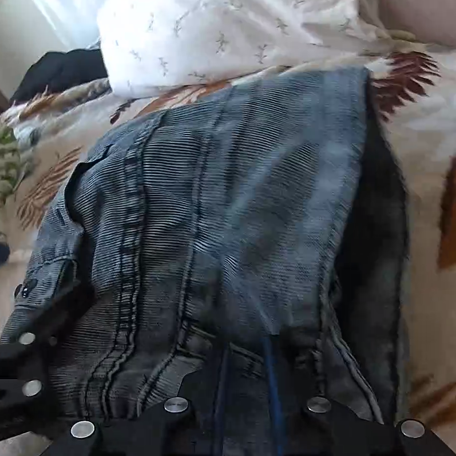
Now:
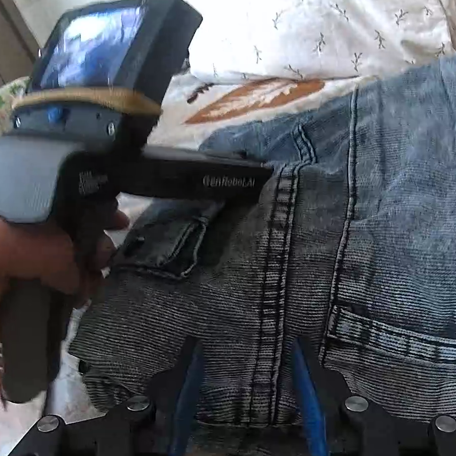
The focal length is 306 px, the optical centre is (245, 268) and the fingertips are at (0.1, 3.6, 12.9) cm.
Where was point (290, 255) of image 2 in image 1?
[141, 276]
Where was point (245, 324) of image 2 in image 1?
[103, 336]
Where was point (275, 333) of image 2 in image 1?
[128, 343]
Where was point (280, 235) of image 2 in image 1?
[130, 259]
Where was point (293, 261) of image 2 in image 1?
[144, 280]
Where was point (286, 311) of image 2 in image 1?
[138, 325]
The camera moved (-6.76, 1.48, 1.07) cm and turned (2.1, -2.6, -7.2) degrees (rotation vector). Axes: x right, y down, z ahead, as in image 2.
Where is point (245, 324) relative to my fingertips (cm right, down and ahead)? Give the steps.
Match in image 1: (103, 336)
Lens distortion: too large to triangulate
Estimated depth: about 12.0 cm
Right of the camera = (x - centre x) * depth / focal length = (245 - 245) * 12.0 / 306 = 0.0 cm
Down from the camera = (y - centre y) * depth / focal length = (324 - 268) * 12.0 / 306 = 2.2 cm
From the fingertips = (right, down, depth) - fingertips = (0.0, 2.2, 12.0) - (0.1, 3.6, 12.9) = (-0.1, -1.4, -0.9) cm
Between the fingers? maybe
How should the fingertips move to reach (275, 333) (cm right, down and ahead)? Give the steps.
Match in image 1: (128, 343)
Lens distortion: too large to triangulate
Estimated depth: about 11.8 cm
Right of the camera = (x - centre x) * depth / focal length = (275 - 245) * 11.8 / 306 = 1.2 cm
Down from the camera = (y - centre y) * depth / focal length = (333 - 268) * 11.8 / 306 = 2.5 cm
From the fingertips = (right, down, depth) - fingertips = (1.2, 2.5, 11.8) - (0.1, 3.6, 12.9) = (1.1, -1.1, -1.1) cm
Between the fingers? maybe
